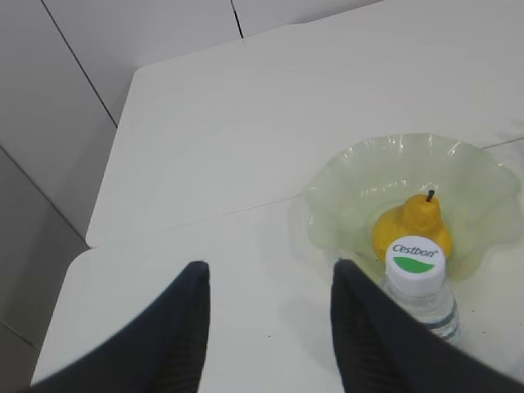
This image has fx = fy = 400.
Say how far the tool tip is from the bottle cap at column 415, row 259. My estimate: 13.6 cm.
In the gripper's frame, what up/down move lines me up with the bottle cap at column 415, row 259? Shift 4.9 cm down.
